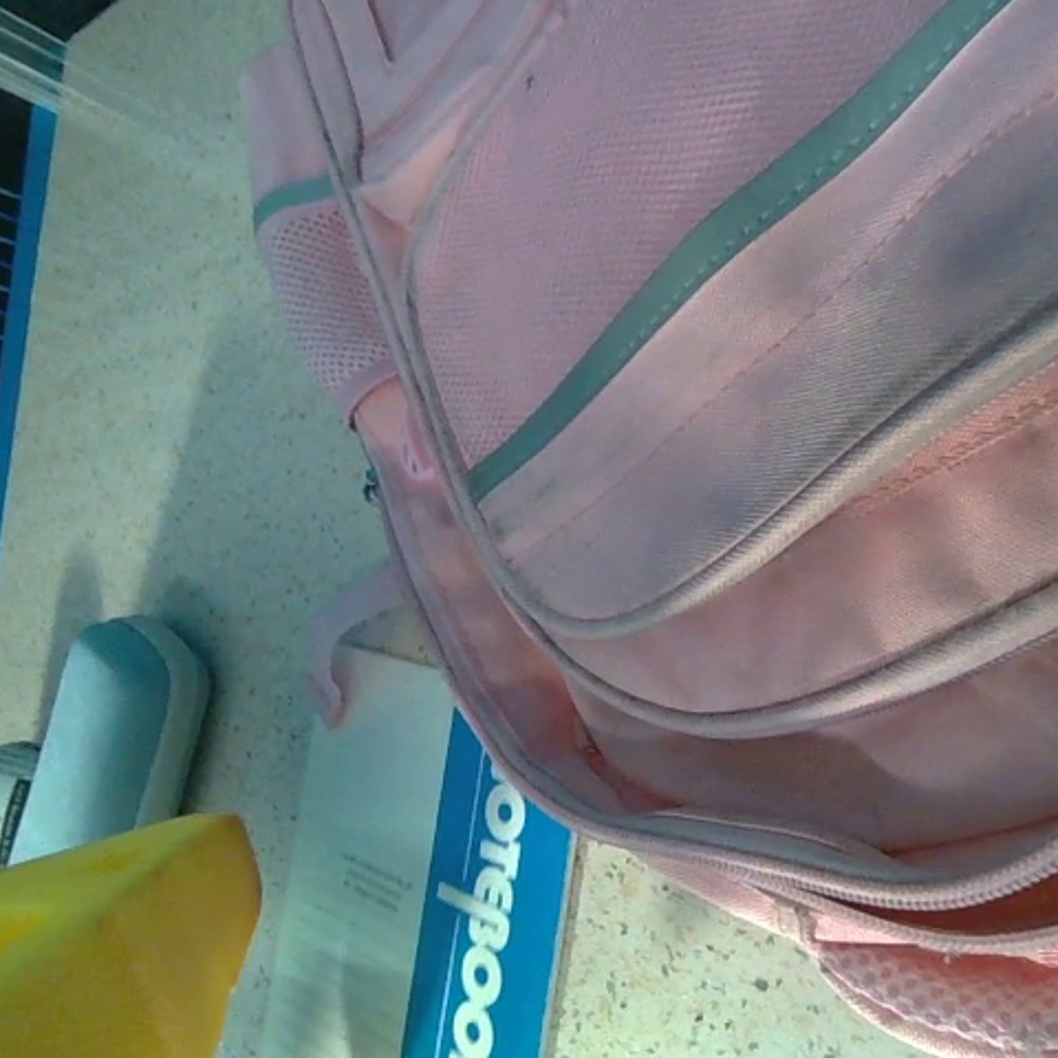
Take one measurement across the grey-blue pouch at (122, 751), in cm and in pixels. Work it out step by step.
Actual span ≈ 6.7 cm
Endpoints: (47, 731), (187, 770)
Apparent span = √((187 - 47)² + (770 - 731)²) = 145 px
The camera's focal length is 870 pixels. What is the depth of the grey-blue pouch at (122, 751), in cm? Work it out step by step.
Depth = focal length · actual span / apparent span = 870 · 6.7 / 145 = 40.2 cm
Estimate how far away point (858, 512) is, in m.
0.161
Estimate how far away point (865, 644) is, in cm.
16.1
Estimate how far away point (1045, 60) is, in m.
0.121
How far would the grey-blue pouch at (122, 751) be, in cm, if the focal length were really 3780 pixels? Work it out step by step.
Depth = focal length · actual span / apparent span = 3780 · 6.7 / 145 = 174.7 cm
